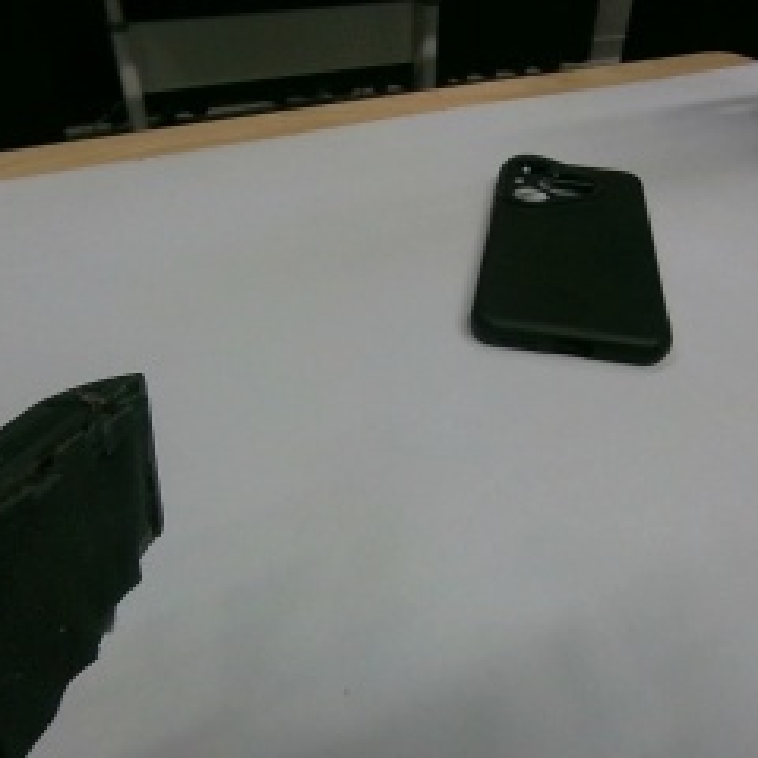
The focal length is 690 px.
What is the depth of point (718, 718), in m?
0.159
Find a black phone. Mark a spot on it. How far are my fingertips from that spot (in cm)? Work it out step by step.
Where the fingertips would meet: at (488, 425), depth ≈ 11.4 cm
Black phone: at (573, 263), depth ≈ 29.6 cm
Forward = object depth - fingertip depth = 29.6 - 11.4 = 18.2 cm
Right of the fingertips ≈ 5.2 cm
Down from the fingertips ≈ -5.8 cm
Distance = sqrt(forward^2 + right^2 + down^2) = sqrt(18.2^2 + 5.2^2 + (-5.8)^2) = 19.8 cm
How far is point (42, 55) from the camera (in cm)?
140.1
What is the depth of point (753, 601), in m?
0.184
